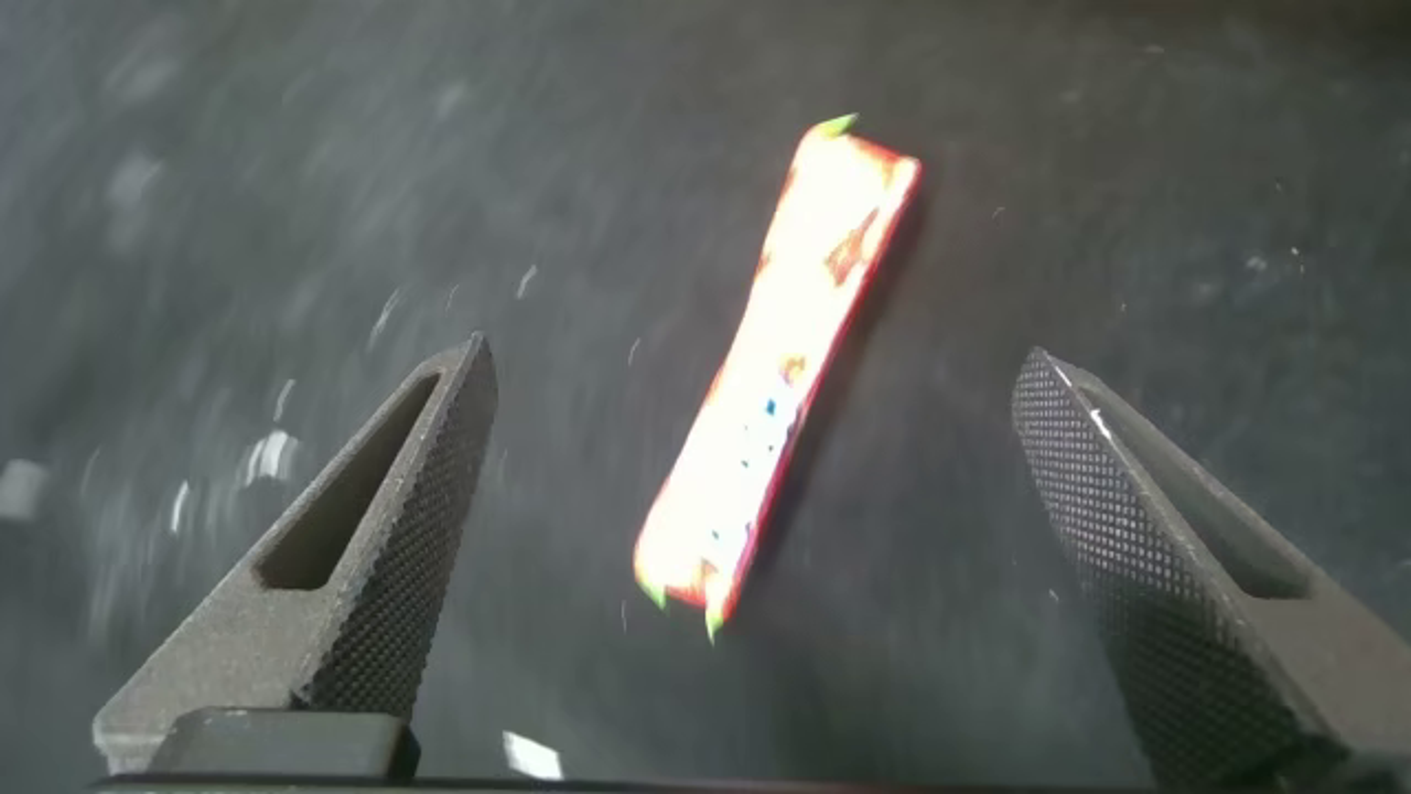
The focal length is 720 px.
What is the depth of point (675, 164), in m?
0.202
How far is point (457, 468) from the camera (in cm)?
11.5
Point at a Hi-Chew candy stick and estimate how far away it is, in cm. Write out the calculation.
Location: (849, 184)
Edge pixels: (672, 594), (867, 143)
Span in pixels = √((867 − 672)² + (594 − 143)²) = 491 px
Physical span ≈ 12.9 cm
Depth = focal length × physical span ÷ span in pixels = 720 × 12.9 ÷ 491 = 18.9 cm
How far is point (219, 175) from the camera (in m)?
0.233
